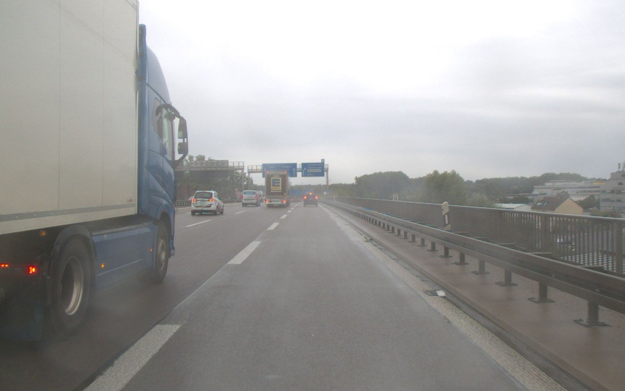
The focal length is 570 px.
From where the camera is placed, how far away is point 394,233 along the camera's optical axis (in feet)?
66.4

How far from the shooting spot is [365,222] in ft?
92.2

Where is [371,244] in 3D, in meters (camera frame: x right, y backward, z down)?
(1.85, -17.70, 1.45)

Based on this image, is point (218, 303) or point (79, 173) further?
point (218, 303)

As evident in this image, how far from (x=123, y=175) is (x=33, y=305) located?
9.65 feet

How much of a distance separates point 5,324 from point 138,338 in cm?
202

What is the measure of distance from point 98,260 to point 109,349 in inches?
48.0

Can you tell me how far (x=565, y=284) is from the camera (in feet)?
20.1

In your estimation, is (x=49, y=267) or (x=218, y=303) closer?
(x=49, y=267)

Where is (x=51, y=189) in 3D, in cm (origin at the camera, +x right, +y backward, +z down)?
(-240, -530, -5)

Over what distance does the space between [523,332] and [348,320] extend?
2075 mm

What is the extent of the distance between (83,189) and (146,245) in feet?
9.49

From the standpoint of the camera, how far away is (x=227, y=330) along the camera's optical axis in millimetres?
6553

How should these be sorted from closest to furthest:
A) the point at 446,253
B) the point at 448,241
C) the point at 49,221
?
the point at 49,221
the point at 448,241
the point at 446,253

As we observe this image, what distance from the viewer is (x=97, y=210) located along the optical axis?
21.5 feet

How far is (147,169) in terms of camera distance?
8764 millimetres

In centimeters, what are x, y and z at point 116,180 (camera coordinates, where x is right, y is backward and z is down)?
(-254, -743, -19)

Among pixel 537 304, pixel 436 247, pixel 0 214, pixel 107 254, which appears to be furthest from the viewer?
pixel 436 247

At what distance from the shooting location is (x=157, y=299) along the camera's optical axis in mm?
8496

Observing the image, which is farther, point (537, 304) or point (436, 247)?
point (436, 247)

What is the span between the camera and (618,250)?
7394mm

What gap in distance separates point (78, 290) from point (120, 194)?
5.24 feet

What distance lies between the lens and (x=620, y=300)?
16.8 feet
